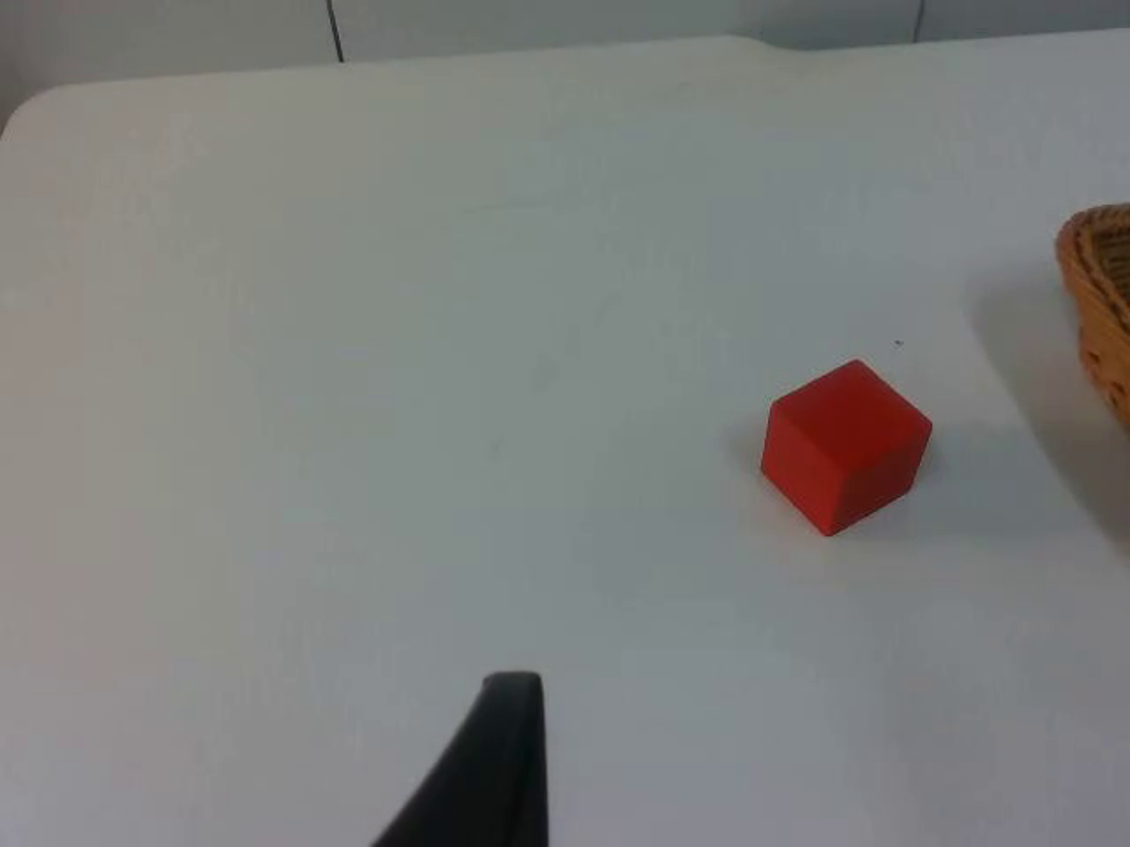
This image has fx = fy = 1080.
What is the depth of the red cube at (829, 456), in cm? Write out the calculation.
Actual span ≈ 6.6 cm
Endpoints: (787, 499), (894, 392)
Span in pixels = √((894 - 787)² + (499 - 392)²) = 151 px
Depth = focal length × actual span / span in pixels = 1080 × 6.6 / 151 = 47.2 cm
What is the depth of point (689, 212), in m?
0.63
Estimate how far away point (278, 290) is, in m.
0.59
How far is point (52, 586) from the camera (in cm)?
46.9
